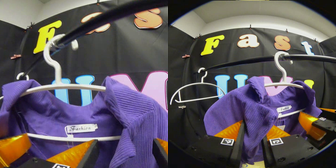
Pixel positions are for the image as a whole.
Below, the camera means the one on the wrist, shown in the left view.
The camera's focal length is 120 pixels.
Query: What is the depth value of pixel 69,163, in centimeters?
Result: 8.4cm.
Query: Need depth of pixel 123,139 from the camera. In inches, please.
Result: 5.0in.
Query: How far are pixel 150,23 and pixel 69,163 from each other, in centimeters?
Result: 84.7cm.
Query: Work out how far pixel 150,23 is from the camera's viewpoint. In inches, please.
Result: 22.4in.
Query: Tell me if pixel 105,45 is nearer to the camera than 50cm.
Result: No.
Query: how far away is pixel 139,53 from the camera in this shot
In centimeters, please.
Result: 59.2cm.
